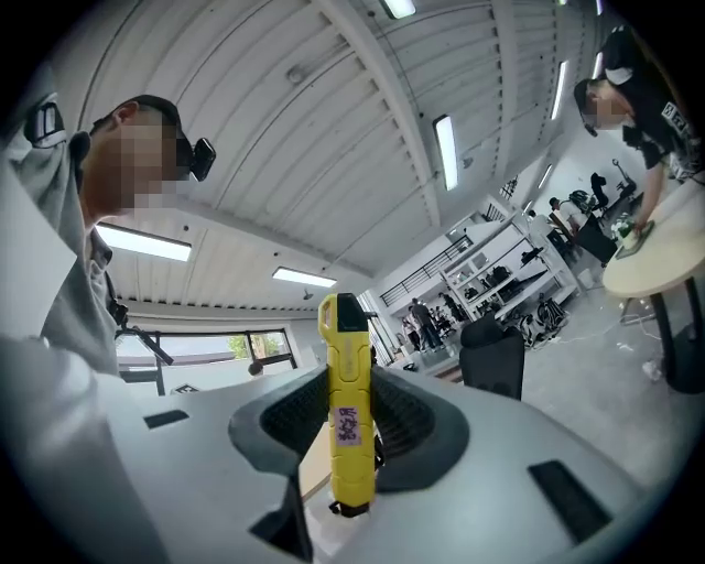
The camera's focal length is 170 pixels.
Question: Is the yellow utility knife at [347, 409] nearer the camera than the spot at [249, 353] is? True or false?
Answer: true

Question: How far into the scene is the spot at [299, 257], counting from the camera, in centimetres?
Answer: Depth: 205.1 cm.

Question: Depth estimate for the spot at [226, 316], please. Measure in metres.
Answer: 2.369 m or so.

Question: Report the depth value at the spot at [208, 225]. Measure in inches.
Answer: I'd estimate 44.2 in.

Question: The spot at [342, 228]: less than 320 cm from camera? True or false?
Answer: true

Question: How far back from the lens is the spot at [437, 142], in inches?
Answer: The spot at [437, 142] sits about 49.0 in away.

